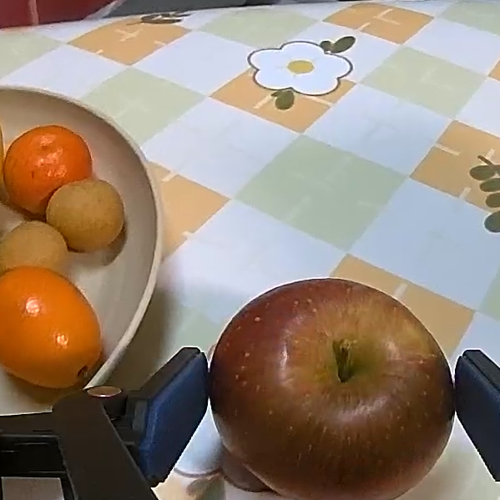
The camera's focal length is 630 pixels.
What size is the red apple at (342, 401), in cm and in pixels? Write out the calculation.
Physical span ≈ 6.0 cm
Endpoints: (235, 316), (429, 470)
Span in the image = √((429 - 235)² + (470 - 316)²) = 248 px
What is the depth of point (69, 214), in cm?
21.3
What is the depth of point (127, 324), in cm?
19.2
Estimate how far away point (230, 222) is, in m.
0.254
